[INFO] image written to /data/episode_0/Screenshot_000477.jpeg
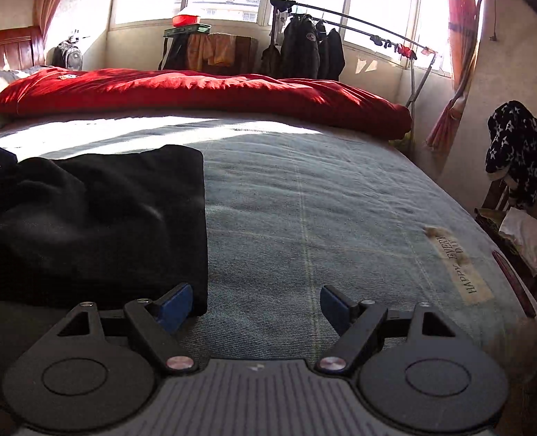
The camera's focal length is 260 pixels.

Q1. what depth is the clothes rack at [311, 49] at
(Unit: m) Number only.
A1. 1.380

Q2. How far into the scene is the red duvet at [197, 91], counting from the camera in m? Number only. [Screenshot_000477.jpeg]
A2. 0.743

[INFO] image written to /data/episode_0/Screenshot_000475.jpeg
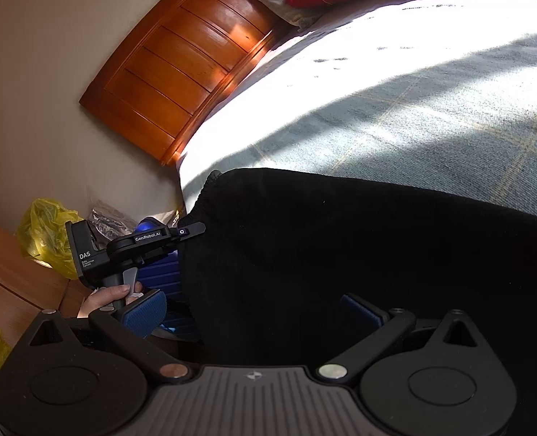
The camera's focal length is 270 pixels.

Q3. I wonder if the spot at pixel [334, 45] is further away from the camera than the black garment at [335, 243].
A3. yes

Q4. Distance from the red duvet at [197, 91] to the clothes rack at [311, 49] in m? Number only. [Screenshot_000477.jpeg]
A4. 1.047

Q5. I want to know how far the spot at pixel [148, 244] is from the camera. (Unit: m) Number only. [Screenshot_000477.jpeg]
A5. 0.219

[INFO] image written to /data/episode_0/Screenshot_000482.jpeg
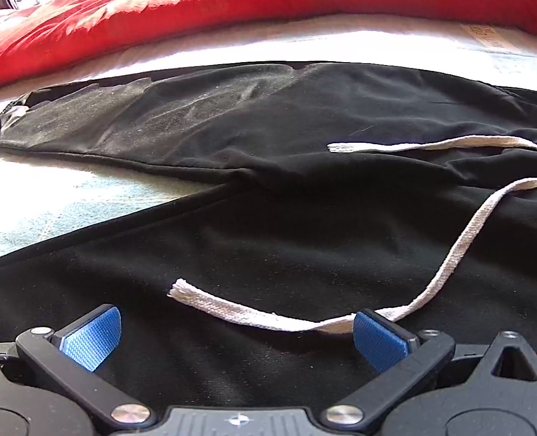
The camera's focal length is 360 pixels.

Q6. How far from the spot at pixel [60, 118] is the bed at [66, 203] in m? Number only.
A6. 0.235

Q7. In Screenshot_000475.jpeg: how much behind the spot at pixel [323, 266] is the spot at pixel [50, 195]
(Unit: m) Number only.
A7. 0.812

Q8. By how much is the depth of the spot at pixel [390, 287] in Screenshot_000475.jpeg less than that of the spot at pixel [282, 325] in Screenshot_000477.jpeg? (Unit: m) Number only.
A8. 0.026

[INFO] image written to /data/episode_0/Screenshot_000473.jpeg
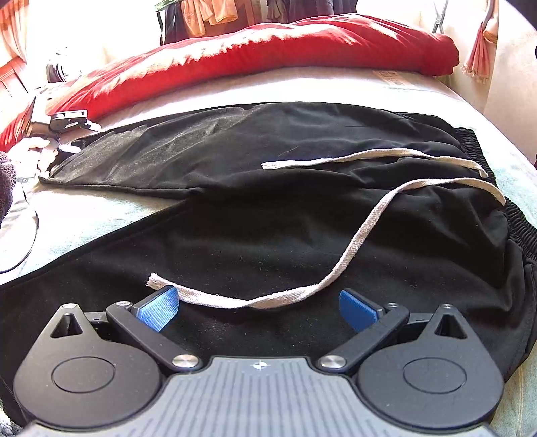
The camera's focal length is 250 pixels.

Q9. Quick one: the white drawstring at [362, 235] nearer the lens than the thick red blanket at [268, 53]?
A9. yes

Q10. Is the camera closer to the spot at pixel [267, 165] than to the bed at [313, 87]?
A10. yes

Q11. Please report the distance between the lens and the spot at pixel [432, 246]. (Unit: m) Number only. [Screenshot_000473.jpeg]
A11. 0.177

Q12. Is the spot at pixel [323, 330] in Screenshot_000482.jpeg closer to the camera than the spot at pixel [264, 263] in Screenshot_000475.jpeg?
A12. yes

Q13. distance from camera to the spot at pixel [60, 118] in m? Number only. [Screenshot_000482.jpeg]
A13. 0.453

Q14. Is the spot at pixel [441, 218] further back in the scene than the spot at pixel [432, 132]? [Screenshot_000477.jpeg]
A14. no

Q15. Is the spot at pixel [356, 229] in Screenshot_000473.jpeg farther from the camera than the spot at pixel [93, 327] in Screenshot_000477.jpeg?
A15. yes

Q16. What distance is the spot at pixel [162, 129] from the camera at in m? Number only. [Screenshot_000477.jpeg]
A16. 0.559

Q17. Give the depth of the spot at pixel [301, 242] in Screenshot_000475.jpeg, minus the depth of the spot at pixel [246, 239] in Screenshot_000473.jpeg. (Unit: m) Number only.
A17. 0.042

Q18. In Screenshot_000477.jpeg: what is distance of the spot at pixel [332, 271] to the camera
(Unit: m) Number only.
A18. 0.256

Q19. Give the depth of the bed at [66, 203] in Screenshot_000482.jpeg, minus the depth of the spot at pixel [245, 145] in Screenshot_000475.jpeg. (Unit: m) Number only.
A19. -0.237

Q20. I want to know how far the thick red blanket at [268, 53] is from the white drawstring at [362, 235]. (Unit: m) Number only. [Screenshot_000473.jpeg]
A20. 0.548

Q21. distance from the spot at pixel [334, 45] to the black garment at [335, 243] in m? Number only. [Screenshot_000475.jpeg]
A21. 0.513

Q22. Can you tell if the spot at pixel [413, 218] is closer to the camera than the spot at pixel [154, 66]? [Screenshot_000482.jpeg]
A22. yes

